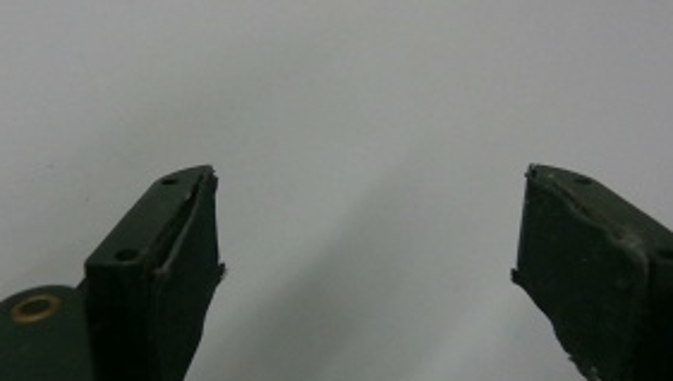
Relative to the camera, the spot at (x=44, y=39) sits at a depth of 17.2 centimetres.
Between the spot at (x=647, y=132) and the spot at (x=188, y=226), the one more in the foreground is the spot at (x=188, y=226).
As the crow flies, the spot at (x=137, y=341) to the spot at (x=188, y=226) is 2.0 centimetres.
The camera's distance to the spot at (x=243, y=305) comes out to 14.3 centimetres.
